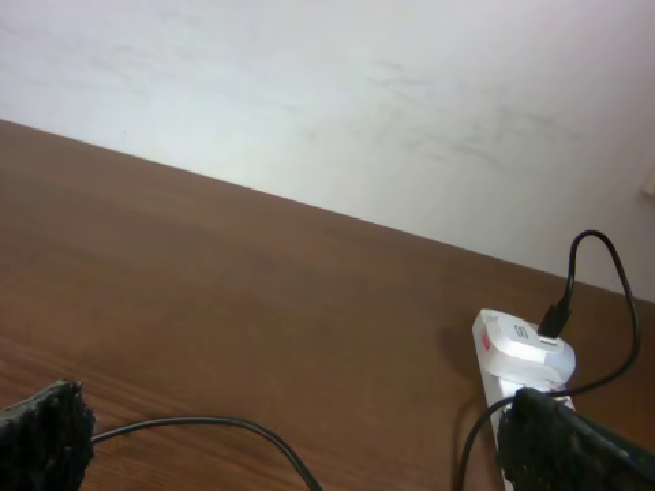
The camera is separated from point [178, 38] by 22.1 inches.
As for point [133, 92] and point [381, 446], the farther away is point [133, 92].
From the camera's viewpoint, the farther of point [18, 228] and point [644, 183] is point [644, 183].
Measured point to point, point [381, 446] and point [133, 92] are 21.7 inches apart.
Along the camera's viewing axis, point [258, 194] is 24.8 inches out.
